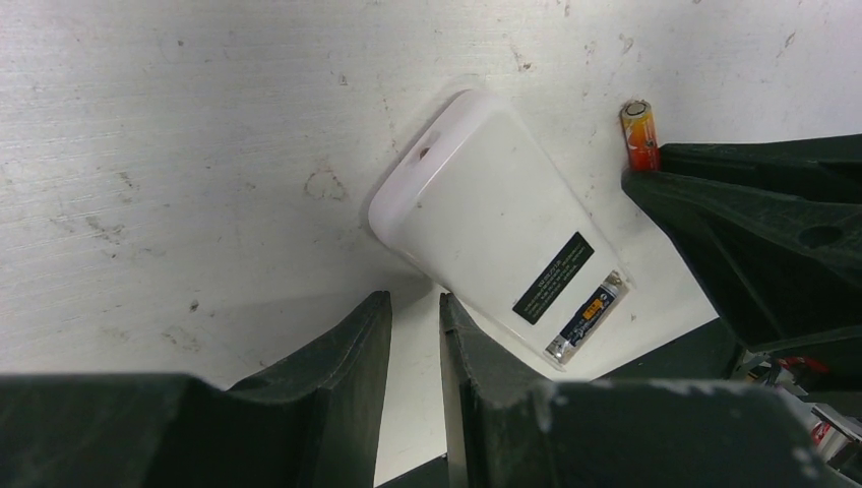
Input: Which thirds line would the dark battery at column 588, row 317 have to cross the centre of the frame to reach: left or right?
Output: Left.
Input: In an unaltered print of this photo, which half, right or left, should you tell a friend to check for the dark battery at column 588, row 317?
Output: Right.
